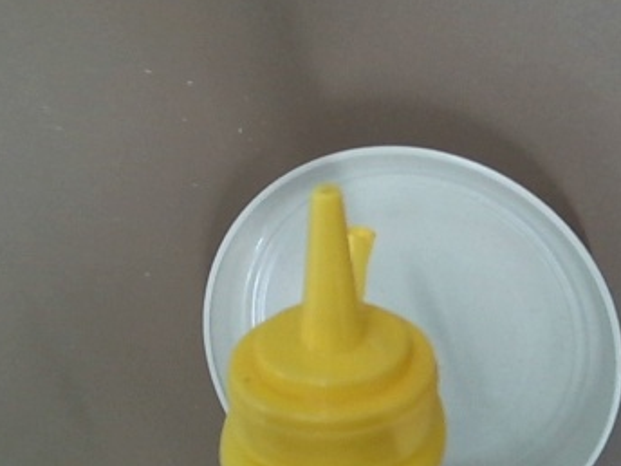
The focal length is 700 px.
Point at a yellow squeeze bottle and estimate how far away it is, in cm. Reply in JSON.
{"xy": [329, 427], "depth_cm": 11.5}
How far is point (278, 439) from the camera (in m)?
0.117
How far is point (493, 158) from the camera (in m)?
0.312
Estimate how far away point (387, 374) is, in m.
0.120
